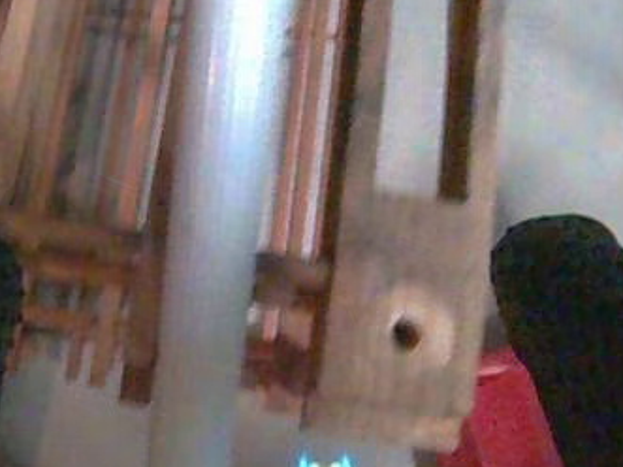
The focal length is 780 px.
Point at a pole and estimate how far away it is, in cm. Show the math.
Location: (243, 36)
Endpoints: (172, 198), (262, 209)
Size in the image = √((262 - 172)² + (209 - 198)²) = 91 px
Actual size ≈ 1.8 cm
Distance = focal length · actual size / size in the image = 780 · 1.8 / 91 = 15.4 cm
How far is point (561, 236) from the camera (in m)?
0.09
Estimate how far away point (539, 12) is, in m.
0.69
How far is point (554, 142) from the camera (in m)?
0.67
